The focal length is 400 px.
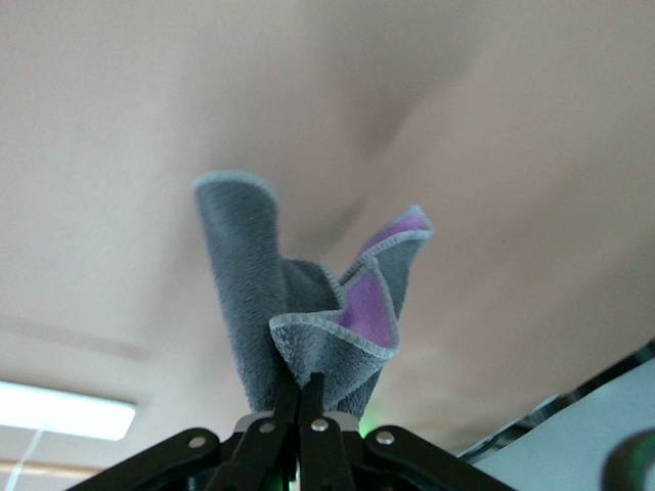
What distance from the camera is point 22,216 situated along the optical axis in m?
0.41

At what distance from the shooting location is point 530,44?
0.35 m

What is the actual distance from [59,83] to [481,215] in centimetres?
44.1

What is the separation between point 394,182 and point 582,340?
46.7cm

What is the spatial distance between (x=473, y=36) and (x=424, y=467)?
13.97 inches

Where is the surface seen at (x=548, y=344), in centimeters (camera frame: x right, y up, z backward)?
(35.7, -15.9, -64.4)

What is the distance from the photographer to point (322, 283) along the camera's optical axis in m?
0.19

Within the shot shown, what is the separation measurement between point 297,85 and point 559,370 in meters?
0.67

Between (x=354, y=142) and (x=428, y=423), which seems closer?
(x=354, y=142)

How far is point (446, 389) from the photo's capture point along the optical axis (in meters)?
0.71

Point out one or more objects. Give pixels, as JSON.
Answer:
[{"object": "towel", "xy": [297, 307]}]

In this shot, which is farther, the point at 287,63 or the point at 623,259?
the point at 623,259

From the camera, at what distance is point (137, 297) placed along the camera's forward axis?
1.634 feet

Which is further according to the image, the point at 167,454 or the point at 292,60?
the point at 292,60

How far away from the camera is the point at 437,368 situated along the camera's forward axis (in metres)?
0.66

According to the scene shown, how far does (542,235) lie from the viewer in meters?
0.49

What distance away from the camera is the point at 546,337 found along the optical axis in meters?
0.63

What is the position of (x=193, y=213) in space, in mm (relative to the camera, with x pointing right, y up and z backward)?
(-147, 37, -428)
